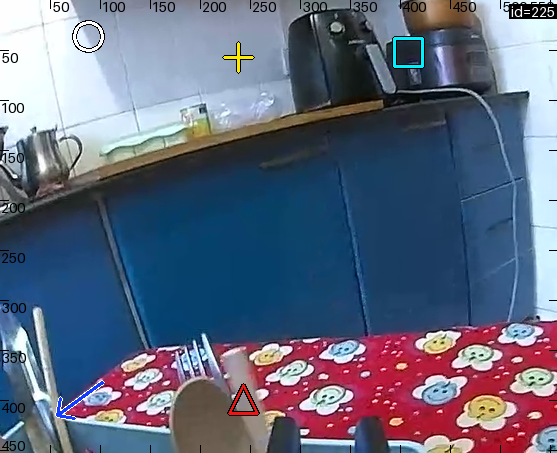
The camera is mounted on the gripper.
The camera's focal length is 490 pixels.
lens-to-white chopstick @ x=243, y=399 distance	16 centimeters
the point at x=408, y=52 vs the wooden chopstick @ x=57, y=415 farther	the point at x=408, y=52
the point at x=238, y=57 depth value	138 centimeters
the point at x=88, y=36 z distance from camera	115 centimeters
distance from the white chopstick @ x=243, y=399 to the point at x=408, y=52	138 centimeters
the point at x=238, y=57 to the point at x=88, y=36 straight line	45 centimeters
